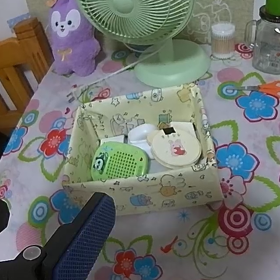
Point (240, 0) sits fifty-five centimetres from the camera.
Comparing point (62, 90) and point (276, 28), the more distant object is point (62, 90).
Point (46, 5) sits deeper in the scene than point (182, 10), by twenty-four centimetres.
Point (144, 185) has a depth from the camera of thirty-two centimetres.
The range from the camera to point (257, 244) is thirty-two centimetres.
